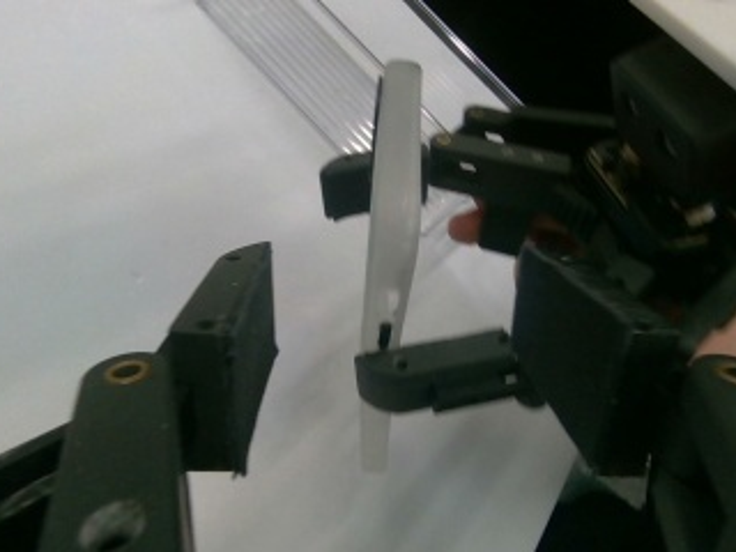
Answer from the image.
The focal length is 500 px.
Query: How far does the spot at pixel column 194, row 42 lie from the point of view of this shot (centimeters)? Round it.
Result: 34 cm
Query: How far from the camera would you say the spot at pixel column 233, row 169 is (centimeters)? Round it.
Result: 30 cm
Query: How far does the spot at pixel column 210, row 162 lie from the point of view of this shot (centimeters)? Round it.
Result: 30 cm
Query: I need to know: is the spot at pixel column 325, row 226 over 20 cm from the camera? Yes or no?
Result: Yes
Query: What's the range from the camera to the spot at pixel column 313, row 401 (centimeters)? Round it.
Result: 26 cm
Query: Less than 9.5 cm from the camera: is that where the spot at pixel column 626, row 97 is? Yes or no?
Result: No
